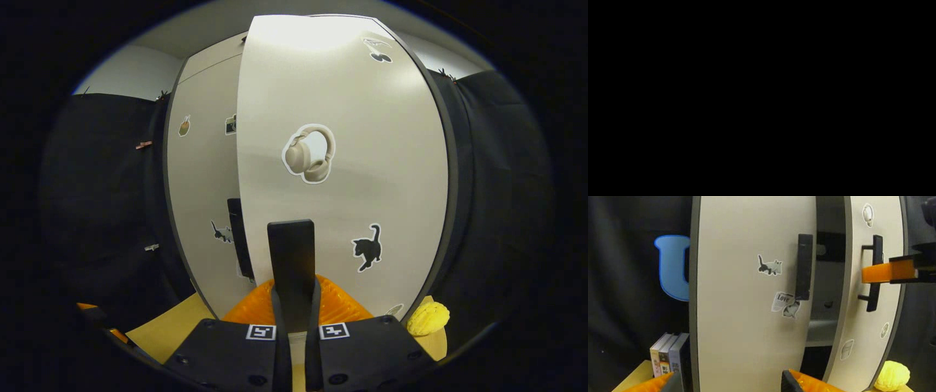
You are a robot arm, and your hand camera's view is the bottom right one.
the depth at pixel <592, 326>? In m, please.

About 0.752 m.

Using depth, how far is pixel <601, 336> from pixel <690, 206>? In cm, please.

About 84.2 cm.

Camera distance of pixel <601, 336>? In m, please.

About 0.782 m.

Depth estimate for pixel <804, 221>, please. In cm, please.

About 41.1 cm.

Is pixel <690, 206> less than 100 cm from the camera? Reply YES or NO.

YES.

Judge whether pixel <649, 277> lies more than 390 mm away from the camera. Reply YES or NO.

YES.

